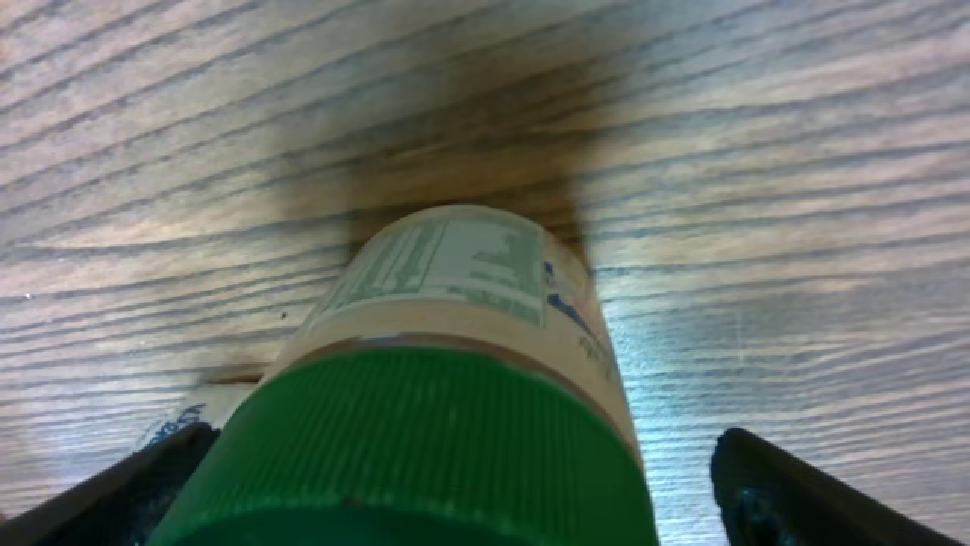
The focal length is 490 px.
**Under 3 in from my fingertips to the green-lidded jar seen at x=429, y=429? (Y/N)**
Y

